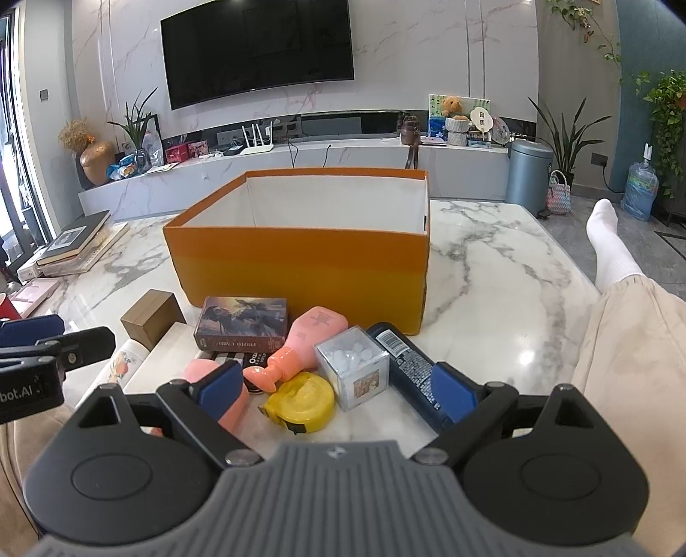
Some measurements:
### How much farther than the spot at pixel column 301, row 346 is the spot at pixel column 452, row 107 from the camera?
4.3 feet

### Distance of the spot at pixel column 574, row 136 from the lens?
4.6 feet

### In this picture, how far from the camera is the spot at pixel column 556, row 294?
1.2 feet

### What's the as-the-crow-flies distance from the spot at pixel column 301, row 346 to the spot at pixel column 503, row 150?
6.0 feet

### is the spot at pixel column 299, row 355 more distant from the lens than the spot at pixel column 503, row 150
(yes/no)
no

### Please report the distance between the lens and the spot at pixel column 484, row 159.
5.2 feet

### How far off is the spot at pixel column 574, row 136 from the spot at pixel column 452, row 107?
2.6 feet

